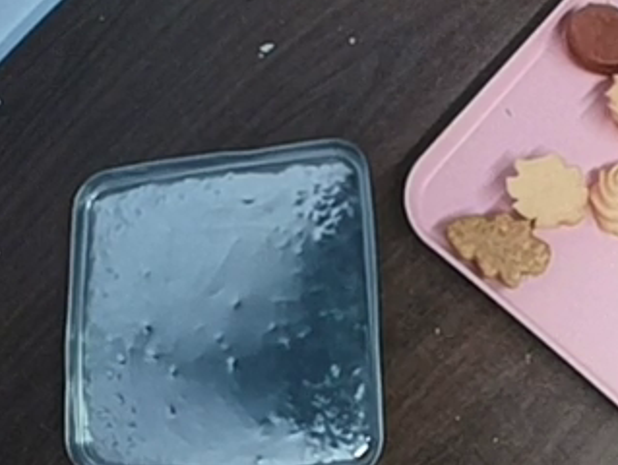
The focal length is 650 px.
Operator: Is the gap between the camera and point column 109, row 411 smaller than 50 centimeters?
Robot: Yes.
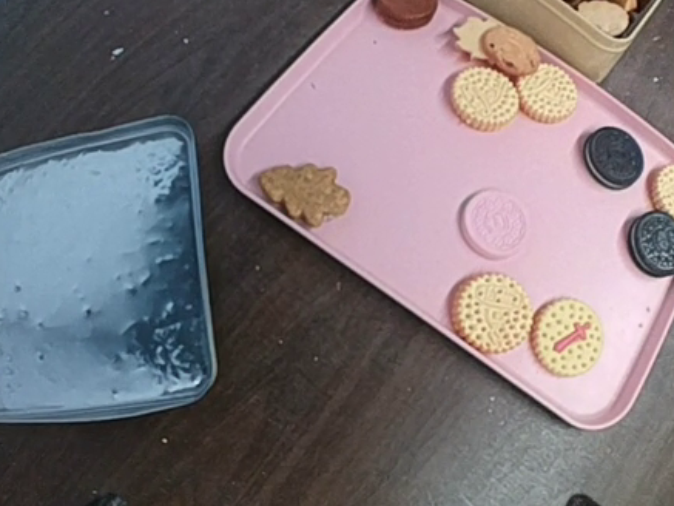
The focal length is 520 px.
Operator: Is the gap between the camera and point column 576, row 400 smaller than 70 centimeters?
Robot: Yes.
